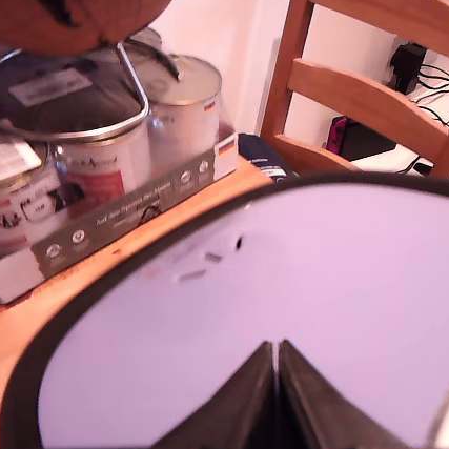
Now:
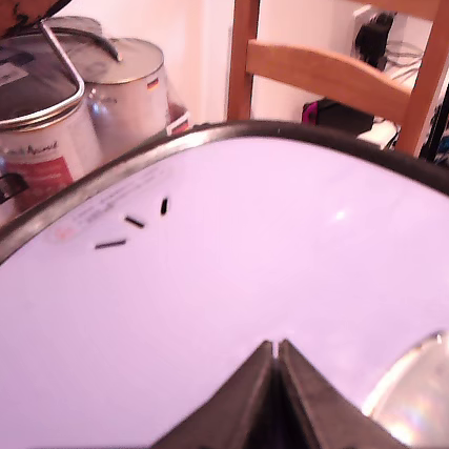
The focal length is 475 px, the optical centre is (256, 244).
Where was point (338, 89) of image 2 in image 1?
[376, 119]
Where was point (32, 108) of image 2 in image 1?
[97, 122]
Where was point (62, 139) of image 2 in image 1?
[122, 154]
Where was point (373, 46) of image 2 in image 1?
[408, 68]
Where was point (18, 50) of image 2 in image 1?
[83, 58]
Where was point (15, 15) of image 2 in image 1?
[99, 41]
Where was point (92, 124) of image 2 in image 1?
[148, 140]
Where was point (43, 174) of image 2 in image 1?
[100, 185]
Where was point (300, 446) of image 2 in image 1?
on the gripper
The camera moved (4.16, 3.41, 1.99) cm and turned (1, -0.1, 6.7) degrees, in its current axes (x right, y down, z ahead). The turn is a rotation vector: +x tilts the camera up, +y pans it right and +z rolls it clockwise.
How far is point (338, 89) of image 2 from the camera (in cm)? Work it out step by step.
In image 1: (376, 119)
Lens distortion: small
Corrected for the turn = (376, 119) rotated by (-1, 0.1, -6.7) degrees = (361, 115)
Disparity in y = 115 - 89 = 26 px
Pixels from centre = 115 - 244 = -129 px
Depth = (focal length * move down - pixels from centre * move ahead) / disparity = (475 * 3.41 - (-129) * 1.99) / 26 = (1619.75 - (-256.71)) / 26 = 1876.46 / 26 = 72.2 cm
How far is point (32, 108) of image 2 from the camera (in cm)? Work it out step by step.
In image 1: (97, 122)
Lens distortion: small
Corrected for the turn = (97, 122) rotated by (-1, 0.1, -6.7) degrees = (86, 150)
Disparity in x = 86 - 32 = 54 px
Pixels from centre = 86 - 256 = -170 px
Depth = (focal length * move right - pixels from centre * move ahead) / disparity = (475 * 4.16 - (-170) * 1.99) / 54 = (1976 - (-338.3)) / 54 = 2314.3 / 54 = 42.9 cm
